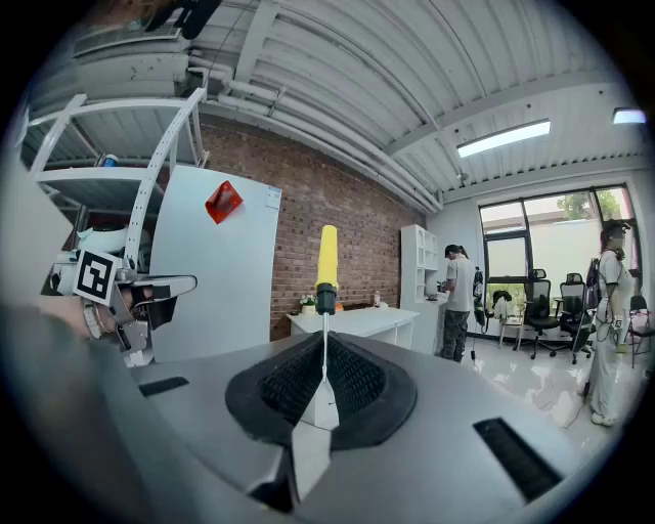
- deeper object, the point at column 281, row 170 vs the point at column 384, row 309: The point at column 384, row 309.
- the point at column 281, row 170–the point at column 279, row 135 distance: 0.45 m.
- the point at column 449, row 195 z-depth: 2.47 m.
- larger camera distance the point at column 279, row 135 or the point at column 385, row 273: The point at column 385, row 273.
